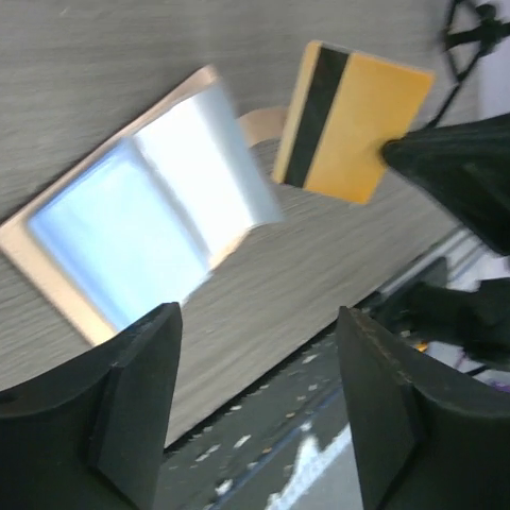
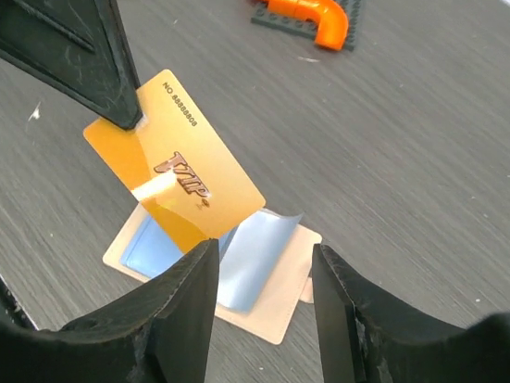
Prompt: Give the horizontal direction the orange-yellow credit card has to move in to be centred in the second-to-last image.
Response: left

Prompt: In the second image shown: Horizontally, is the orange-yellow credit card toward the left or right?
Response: left

